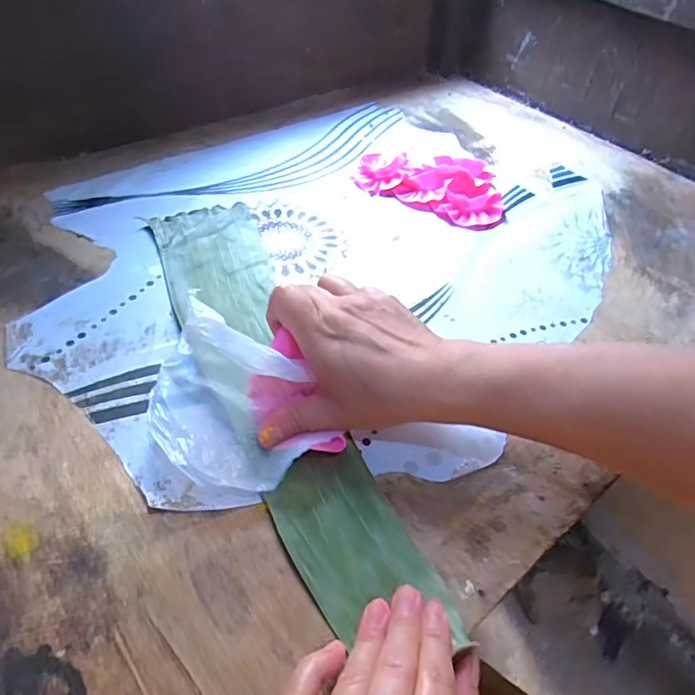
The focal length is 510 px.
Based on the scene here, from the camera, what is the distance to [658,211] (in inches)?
20.63

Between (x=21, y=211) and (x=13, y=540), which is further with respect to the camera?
(x=21, y=211)

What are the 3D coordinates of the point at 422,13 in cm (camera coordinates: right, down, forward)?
(9.9, -44.2, 67.2)

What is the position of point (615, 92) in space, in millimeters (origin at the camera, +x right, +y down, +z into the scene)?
(316, -300, 598)

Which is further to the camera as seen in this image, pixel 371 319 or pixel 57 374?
pixel 57 374

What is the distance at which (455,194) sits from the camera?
493 millimetres

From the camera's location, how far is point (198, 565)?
263mm

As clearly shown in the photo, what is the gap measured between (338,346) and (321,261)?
0.529 feet

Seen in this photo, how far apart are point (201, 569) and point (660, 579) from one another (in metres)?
0.975

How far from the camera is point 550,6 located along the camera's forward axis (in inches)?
23.97

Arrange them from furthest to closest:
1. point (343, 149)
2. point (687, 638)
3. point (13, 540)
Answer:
point (687, 638)
point (343, 149)
point (13, 540)

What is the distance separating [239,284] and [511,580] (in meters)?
0.279

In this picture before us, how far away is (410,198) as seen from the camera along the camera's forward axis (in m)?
0.502

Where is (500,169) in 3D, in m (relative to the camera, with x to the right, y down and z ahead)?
(0.170, -0.197, 0.562)

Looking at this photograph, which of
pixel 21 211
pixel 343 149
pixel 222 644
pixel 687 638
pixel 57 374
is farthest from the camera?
pixel 687 638

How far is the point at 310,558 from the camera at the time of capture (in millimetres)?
267

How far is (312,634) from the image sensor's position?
0.244 metres

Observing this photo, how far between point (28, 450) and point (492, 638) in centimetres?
88.9

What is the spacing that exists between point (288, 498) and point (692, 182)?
0.561m

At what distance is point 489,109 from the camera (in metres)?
0.663

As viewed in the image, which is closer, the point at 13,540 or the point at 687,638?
the point at 13,540

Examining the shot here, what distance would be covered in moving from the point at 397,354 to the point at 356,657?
14.8 centimetres

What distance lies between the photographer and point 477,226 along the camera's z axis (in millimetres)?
483
